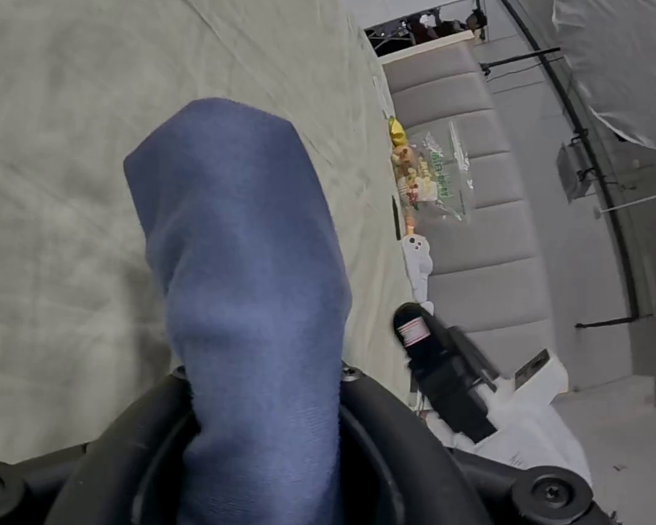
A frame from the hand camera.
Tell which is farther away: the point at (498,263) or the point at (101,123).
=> The point at (498,263).
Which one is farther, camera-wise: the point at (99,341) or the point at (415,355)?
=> The point at (415,355).
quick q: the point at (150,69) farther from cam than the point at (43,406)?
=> Yes.
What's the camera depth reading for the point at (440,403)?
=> 25.5 cm.
